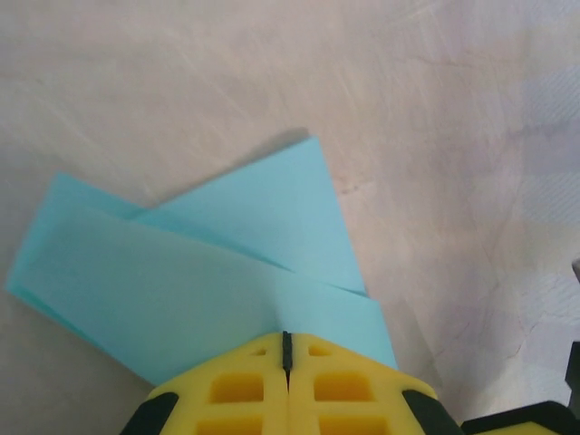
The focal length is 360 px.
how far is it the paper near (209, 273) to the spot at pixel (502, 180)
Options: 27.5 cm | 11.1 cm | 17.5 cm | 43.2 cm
17.5 cm
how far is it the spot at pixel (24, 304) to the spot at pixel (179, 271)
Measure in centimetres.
2.7 cm
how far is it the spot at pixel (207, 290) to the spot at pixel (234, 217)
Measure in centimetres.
1.8 cm
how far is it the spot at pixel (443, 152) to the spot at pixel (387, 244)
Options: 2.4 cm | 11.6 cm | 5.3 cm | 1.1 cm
5.3 cm
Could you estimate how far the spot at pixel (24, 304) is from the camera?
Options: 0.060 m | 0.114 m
0.060 m
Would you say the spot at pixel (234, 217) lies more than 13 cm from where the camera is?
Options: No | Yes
No
